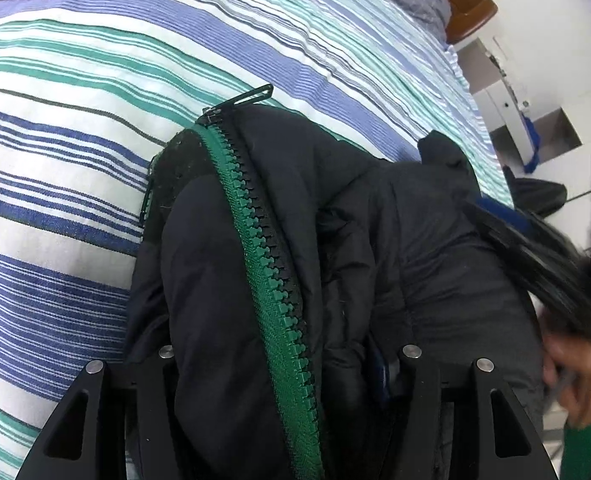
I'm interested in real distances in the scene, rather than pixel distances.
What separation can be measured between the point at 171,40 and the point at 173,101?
0.066 meters

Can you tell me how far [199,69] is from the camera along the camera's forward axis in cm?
14.0

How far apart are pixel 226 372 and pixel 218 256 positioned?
0.111ft

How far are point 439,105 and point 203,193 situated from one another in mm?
575

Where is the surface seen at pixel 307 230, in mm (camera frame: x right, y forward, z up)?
(4, 87, 3)

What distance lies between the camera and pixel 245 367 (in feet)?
0.215

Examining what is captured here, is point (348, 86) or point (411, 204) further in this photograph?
point (348, 86)

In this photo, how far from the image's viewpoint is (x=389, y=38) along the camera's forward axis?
0.443 meters

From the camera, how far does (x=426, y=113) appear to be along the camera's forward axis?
0.383m

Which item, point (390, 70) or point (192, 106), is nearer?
point (192, 106)

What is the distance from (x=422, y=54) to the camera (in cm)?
58.2

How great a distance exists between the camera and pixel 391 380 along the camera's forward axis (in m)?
0.070

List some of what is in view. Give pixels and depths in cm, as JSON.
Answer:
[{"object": "black jacket", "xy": [371, 226], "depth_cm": 13.0}]

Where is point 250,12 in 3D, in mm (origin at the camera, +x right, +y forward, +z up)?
(-44, 195, 240)

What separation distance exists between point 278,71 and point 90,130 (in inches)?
6.13

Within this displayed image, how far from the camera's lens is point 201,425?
0.174ft

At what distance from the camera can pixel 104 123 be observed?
0.099 metres

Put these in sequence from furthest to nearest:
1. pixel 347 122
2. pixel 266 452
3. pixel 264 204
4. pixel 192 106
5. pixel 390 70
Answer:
pixel 390 70 > pixel 347 122 > pixel 192 106 > pixel 264 204 > pixel 266 452
